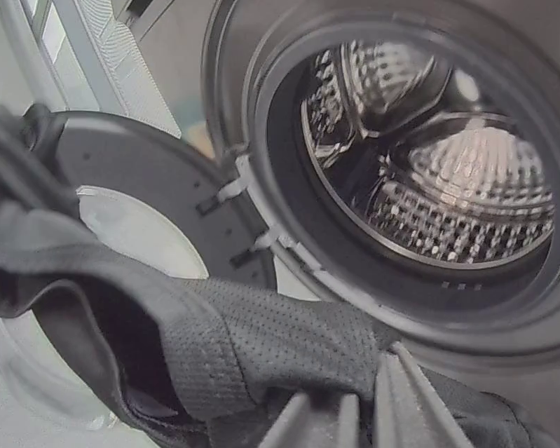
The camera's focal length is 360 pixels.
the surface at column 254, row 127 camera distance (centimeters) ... 36.8
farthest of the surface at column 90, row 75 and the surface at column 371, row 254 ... surface at column 90, row 75
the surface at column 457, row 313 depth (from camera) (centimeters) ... 34.8
